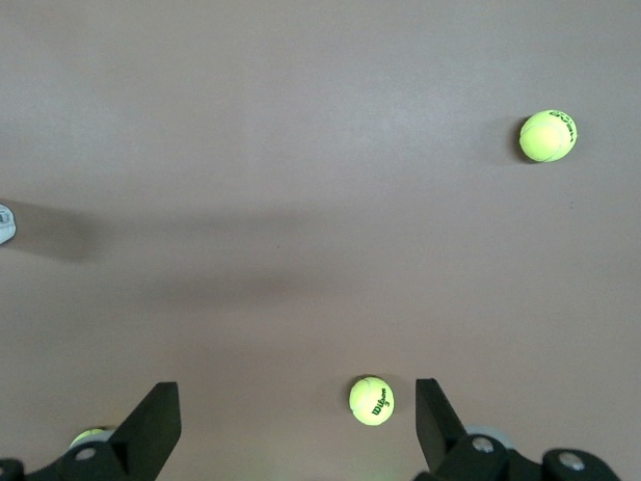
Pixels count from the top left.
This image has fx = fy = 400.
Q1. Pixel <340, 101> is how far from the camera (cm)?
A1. 56.0 cm or so.

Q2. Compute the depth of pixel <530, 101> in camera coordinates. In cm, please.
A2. Estimated at 55.1 cm.

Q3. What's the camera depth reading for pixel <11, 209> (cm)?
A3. Roughly 60.7 cm.

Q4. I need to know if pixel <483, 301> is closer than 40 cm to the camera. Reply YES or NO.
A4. NO.

